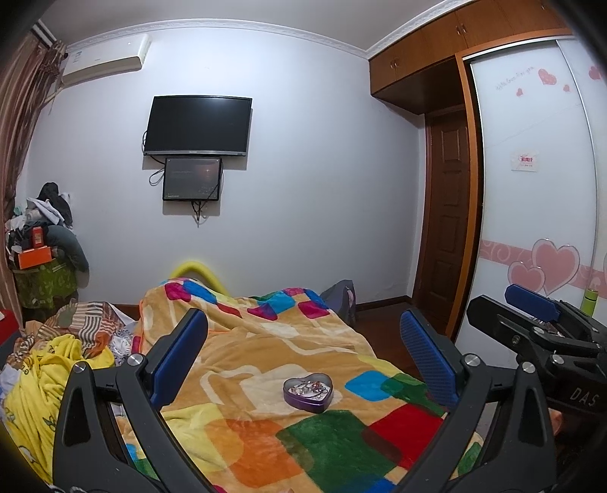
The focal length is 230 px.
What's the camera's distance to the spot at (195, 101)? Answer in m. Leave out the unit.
1.25

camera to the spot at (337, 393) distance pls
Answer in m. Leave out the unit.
0.42

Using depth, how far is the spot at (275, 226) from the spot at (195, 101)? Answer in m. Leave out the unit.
1.09

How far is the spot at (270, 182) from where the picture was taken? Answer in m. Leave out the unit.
1.62

